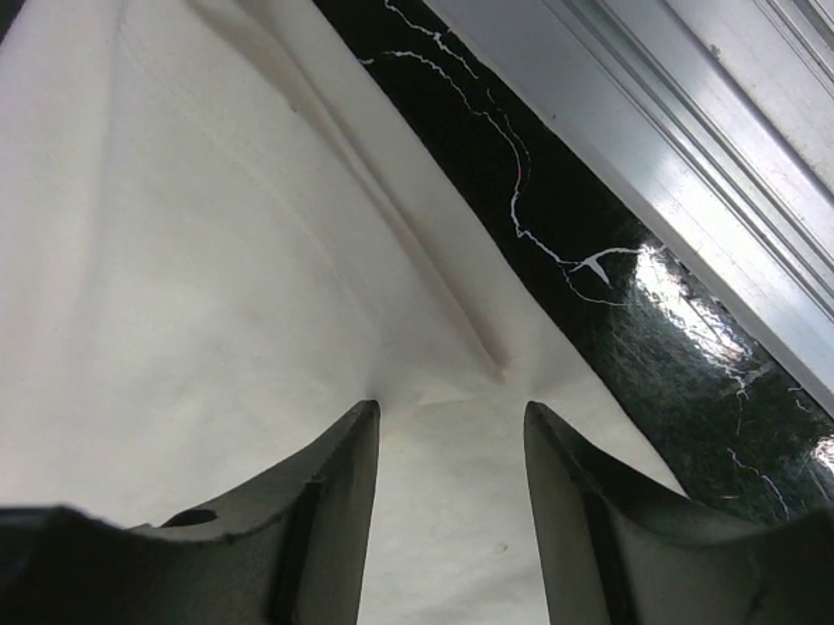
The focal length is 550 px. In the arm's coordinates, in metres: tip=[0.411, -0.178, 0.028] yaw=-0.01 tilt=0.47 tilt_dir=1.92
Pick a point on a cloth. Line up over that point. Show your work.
Cloth: at (243, 256)
Going straight down, the gripper lands at: (457, 393)
Error right in the picture ≈ -0.060 m
Error up in the picture ≈ 0.038 m
Picture right, in the arm's axes = (cos(yaw), sin(yaw)) = (cos(-0.01), sin(-0.01)) = (1.000, -0.010)
Picture up, in the arm's axes = (-sin(yaw), cos(yaw)) = (0.010, 1.000)
Move = error right · picture right + error up · picture up = -0.060 · (1.000, -0.010) + 0.038 · (0.010, 1.000) = (-0.060, 0.039) m
Target = tip + move = (0.411, -0.178) + (-0.060, 0.039) = (0.351, -0.139) m
Distance to move = √((-0.060)² + 0.039²) = 0.072 m
Lined up to begin with (within 0.02 m)? 0.072 ≥ 0.02, so no
